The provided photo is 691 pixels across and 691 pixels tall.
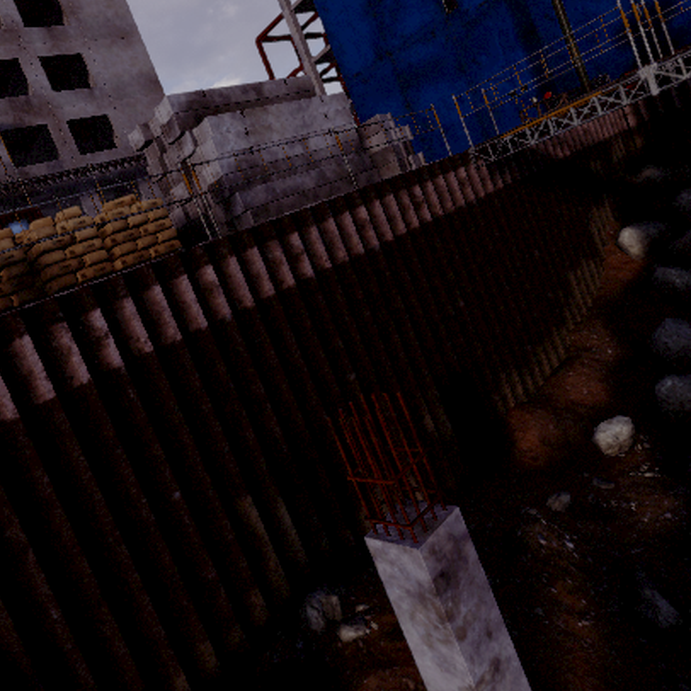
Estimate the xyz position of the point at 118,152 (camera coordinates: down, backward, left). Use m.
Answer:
(-12.19, -31.86, 14.30)

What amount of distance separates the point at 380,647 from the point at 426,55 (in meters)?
31.9

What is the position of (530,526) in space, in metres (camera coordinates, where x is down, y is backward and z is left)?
(2.75, -9.12, -2.77)

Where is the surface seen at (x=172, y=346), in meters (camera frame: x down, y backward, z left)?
(0.00, -8.00, 2.64)

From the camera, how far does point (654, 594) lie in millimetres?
8423

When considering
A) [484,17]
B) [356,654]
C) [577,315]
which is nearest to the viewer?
[356,654]

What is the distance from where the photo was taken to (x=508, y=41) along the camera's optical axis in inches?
1124

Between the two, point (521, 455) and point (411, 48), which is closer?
point (521, 455)

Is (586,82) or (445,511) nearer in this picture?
(445,511)

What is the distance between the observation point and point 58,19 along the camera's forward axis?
3188 centimetres

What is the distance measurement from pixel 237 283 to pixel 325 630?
17.4 ft

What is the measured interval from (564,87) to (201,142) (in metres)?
24.1

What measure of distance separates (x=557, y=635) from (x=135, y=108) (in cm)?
3565

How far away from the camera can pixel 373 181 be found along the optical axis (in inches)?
495

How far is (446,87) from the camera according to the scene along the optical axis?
31.5 m

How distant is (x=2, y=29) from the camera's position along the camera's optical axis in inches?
1092

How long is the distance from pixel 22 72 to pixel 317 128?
28.5 m

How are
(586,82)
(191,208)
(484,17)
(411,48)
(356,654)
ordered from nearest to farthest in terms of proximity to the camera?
1. (356,654)
2. (191,208)
3. (586,82)
4. (484,17)
5. (411,48)

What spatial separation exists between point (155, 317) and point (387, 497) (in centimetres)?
485

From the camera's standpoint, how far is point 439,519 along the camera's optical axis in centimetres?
482

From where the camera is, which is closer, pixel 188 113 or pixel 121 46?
pixel 188 113

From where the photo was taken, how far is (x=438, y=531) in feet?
15.5

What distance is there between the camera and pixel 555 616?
8.08 meters
